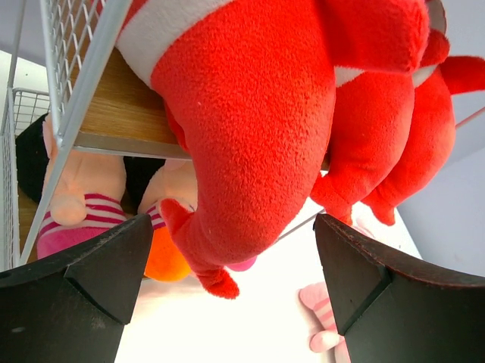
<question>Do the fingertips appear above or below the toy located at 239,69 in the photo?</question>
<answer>Below</answer>
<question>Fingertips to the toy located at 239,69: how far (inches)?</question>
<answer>About 2.9 in</answer>
